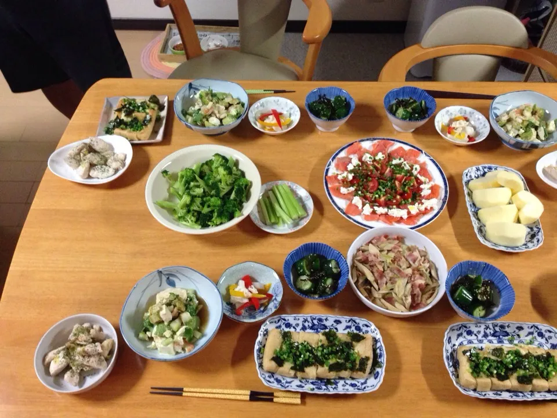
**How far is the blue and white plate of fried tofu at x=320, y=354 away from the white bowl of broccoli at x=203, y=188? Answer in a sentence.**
The estimated distance from the white bowl of broccoli at x=203, y=188 to the blue and white plate of fried tofu at x=320, y=354 is 36.6 cm.

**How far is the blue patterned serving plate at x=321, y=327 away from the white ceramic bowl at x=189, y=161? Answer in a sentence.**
The estimated distance from the white ceramic bowl at x=189, y=161 to the blue patterned serving plate at x=321, y=327 is 41.9 cm.

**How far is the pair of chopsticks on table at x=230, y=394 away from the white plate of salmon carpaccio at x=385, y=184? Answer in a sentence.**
The estimated distance from the white plate of salmon carpaccio at x=385, y=184 to the pair of chopsticks on table at x=230, y=394 is 48.1 cm.

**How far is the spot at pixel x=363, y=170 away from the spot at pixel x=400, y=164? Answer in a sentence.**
The estimated distance from the spot at pixel x=400, y=164 to the spot at pixel x=363, y=170 is 7.7 cm.

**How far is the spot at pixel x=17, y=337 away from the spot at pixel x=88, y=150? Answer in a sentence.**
The estimated distance from the spot at pixel x=88, y=150 to the spot at pixel x=17, y=337 is 38.1 cm.

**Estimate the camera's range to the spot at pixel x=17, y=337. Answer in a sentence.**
Relative to the camera, the spot at pixel x=17, y=337 sits at a depth of 76.8 cm.

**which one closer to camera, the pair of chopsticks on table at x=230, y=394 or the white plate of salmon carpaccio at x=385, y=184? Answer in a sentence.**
From the camera's viewpoint, the closer of the pair of chopsticks on table at x=230, y=394 and the white plate of salmon carpaccio at x=385, y=184 is the pair of chopsticks on table.

